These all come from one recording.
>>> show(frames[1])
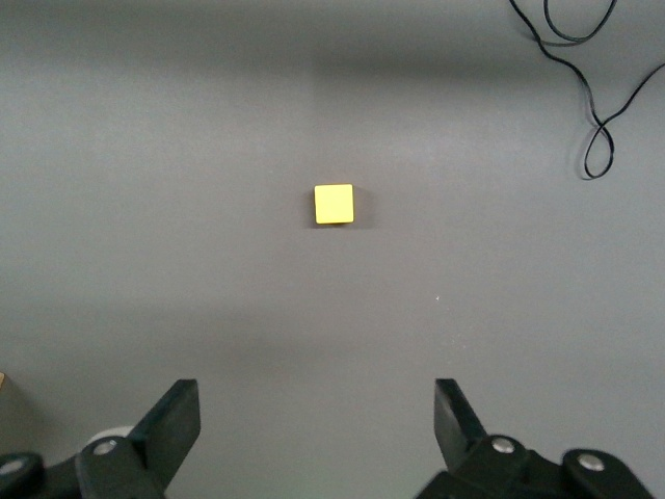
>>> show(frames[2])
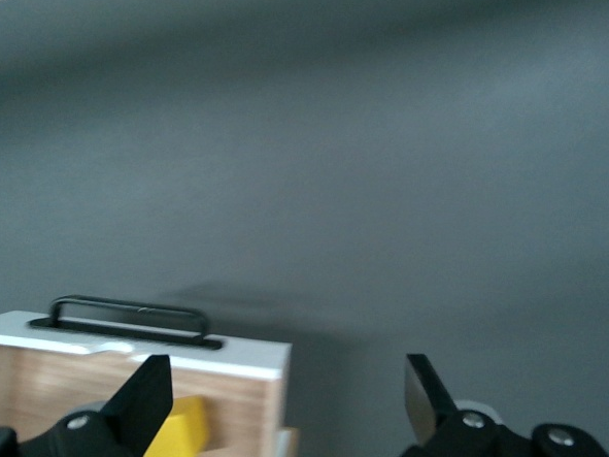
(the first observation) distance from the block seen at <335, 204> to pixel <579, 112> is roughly 36.6 centimetres
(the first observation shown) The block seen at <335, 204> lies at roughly 53.8 centimetres from the camera.
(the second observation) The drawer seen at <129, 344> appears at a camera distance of 39.0 centimetres.
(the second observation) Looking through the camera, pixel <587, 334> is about 51.9 centimetres away.
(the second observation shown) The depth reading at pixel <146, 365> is 13.8 centimetres.
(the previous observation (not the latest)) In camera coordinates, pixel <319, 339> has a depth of 62.1 centimetres.
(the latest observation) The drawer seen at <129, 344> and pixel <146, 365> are 28.5 centimetres apart.
